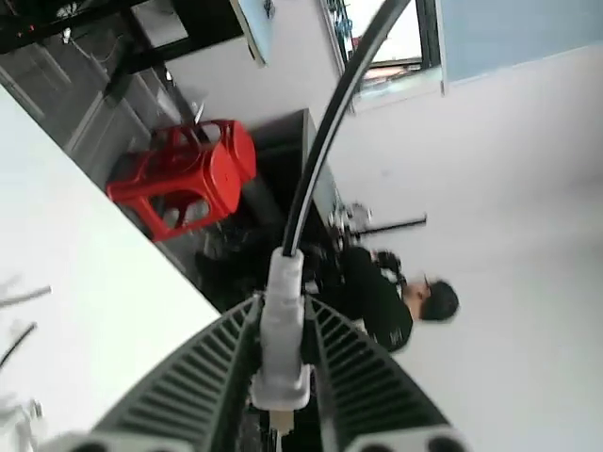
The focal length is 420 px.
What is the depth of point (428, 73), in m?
2.37
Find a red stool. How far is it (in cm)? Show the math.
Position in the image: (185, 173)
Edges: (145, 222), (222, 145)
Size in pixels = sqrt((222 - 145)**2 + (222 - 145)**2) = 109 px
True size ~ 47.2 cm
Distance = focal length * true size / size in pixels = 420 * 47.2 / 109 = 181.9 cm
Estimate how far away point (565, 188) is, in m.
2.95
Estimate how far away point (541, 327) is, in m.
2.60
